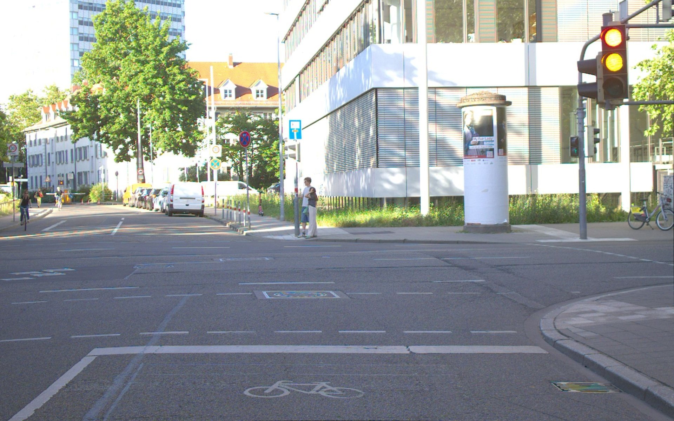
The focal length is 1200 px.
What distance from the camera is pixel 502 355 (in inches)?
442

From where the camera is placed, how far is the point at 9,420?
320 inches

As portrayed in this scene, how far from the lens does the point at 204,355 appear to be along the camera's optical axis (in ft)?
36.2

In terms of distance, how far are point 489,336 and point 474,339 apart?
1.28 feet

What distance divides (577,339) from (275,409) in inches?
182

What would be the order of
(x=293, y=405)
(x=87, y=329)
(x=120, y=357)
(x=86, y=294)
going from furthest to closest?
(x=86, y=294), (x=87, y=329), (x=120, y=357), (x=293, y=405)

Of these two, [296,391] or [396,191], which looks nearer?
[296,391]

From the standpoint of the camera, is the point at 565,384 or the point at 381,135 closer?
the point at 565,384

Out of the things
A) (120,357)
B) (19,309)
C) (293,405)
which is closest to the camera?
(293,405)

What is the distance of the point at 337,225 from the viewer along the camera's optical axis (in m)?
41.7

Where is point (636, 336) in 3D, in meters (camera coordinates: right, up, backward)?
(2.97, -1.28, -11.87)

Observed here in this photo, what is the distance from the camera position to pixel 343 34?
60.5 meters

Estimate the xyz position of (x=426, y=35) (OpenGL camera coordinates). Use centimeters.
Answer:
(362, 664, -4726)

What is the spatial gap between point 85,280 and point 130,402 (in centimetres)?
1147

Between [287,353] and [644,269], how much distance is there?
11.1 m

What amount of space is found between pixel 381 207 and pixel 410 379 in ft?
129

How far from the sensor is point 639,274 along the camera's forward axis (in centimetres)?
1990

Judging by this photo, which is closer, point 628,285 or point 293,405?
point 293,405

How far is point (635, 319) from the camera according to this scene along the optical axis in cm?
1348

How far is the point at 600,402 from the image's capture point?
29.6 feet

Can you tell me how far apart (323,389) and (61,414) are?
2.11 m

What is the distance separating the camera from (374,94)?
50466mm

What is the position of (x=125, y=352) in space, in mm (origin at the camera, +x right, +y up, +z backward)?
(-1963, -1368, -11307)
